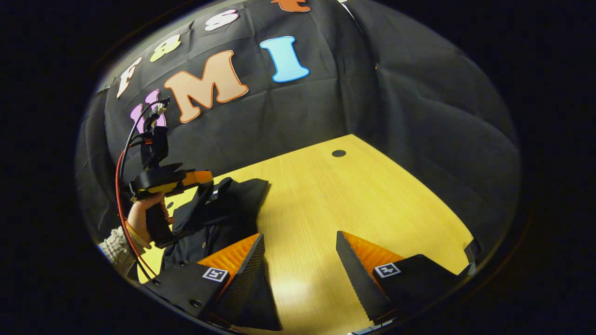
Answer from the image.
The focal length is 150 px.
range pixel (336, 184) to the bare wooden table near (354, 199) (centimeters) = 8
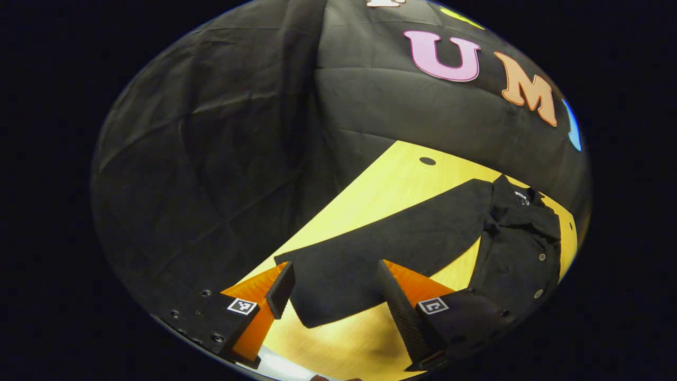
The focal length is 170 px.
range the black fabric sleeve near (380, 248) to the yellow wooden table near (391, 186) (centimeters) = 17
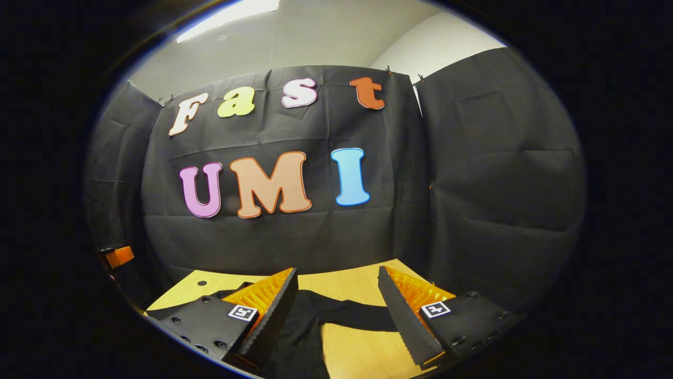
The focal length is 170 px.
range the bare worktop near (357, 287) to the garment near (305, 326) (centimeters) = 30
